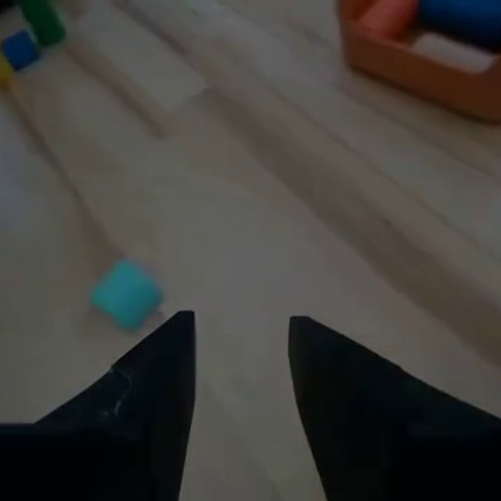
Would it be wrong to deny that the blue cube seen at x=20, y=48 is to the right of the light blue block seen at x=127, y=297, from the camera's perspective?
no
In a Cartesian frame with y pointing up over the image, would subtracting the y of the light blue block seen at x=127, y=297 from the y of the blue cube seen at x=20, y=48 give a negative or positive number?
positive
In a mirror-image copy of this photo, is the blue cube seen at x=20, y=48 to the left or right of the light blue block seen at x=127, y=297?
right
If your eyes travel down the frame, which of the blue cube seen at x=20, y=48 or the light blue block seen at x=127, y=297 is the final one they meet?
the light blue block
